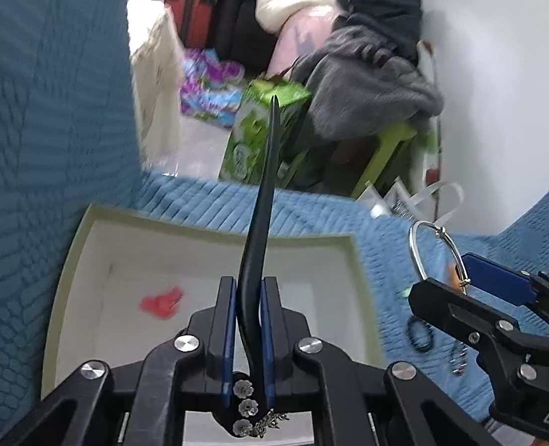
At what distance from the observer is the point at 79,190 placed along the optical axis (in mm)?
206

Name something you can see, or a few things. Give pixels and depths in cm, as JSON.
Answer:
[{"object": "black hair stick", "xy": [258, 238], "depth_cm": 12.7}]

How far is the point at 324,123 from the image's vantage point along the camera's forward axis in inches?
29.47

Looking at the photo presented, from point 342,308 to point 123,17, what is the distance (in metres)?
0.34

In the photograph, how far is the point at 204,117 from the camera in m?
1.13

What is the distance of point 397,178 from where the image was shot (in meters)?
0.78

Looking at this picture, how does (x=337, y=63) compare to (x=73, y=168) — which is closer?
(x=73, y=168)

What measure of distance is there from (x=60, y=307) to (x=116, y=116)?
18.6 cm

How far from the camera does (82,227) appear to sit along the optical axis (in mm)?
204

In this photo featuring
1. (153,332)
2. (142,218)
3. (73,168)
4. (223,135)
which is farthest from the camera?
(223,135)

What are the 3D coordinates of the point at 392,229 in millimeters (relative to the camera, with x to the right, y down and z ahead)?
(187, 11, 459)

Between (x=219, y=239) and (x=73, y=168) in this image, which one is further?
(x=219, y=239)

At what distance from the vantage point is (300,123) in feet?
2.85

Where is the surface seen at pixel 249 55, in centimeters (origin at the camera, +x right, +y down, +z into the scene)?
(-10.5, -78.1, 127.0)

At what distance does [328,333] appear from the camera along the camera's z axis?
29.4 centimetres

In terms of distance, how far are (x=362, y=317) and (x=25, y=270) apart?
25.4 cm

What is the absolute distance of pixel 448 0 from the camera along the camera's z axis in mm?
735

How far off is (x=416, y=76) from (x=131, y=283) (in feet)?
2.51
